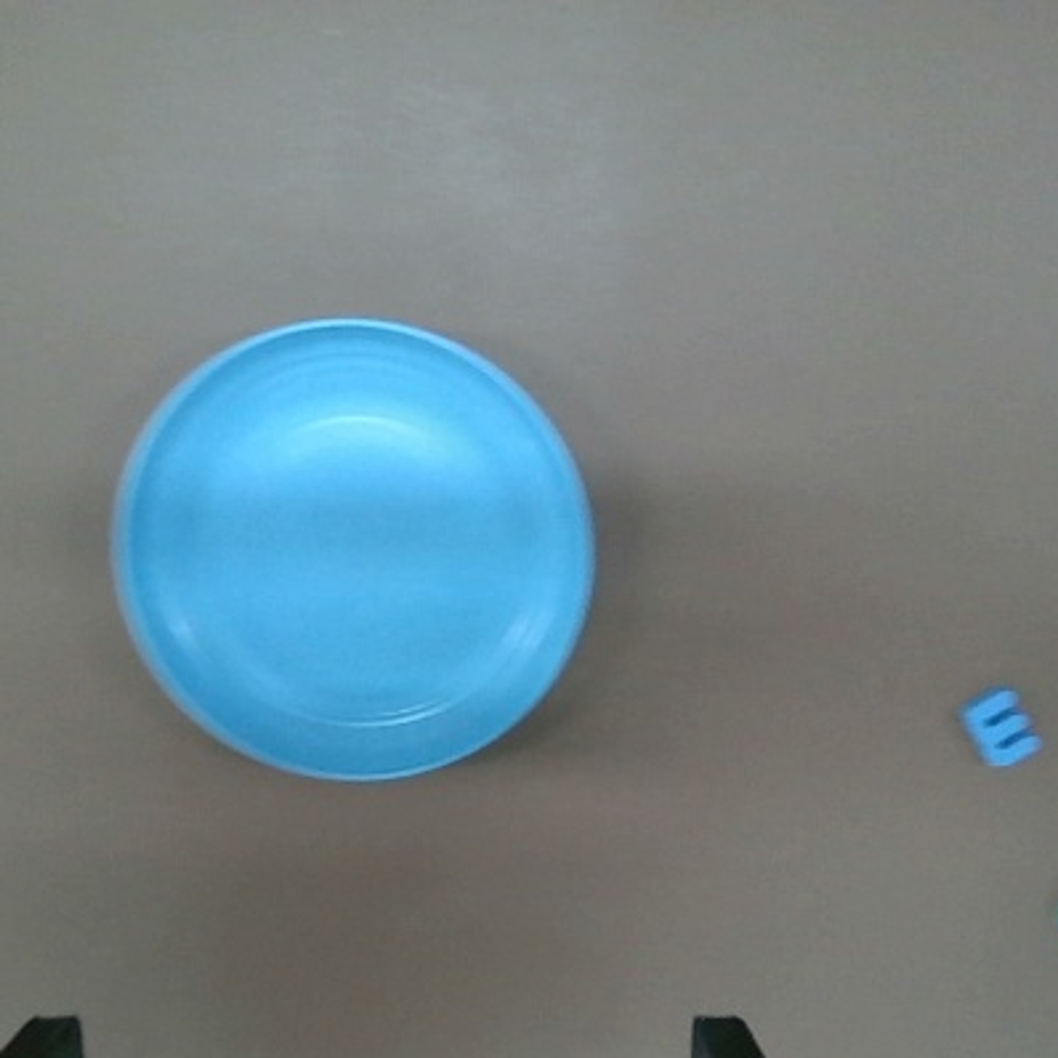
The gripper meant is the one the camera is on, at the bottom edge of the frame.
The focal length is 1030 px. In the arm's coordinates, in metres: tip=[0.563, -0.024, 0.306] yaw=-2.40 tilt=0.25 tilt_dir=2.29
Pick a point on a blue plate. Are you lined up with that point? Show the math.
Blue plate: pixel (354, 551)
Spot straight below the gripper: (432, 562)
Error right in the image ≈ -0.034 m
Error up in the image ≈ 0.006 m
Image right, in the arm's axes = (cos(yaw), sin(yaw)) = (cos(-2.40), sin(-2.40)) = (-0.737, -0.675)
Image up, in the arm's axes = (-sin(yaw), cos(yaw)) = (0.675, -0.737)
Move = error right × image right + error up × image up = -0.034 × (-0.737, -0.675) + 0.006 × (0.675, -0.737) = (0.029, 0.019) m
Target = tip + move = (0.563, -0.024) + (0.029, 0.019) = (0.592, -0.005) m
Distance to move = √(0.029² + 0.019²) = 0.035 m
Lined up (within 0.02 m)? 0.035 ≥ 0.02, so no
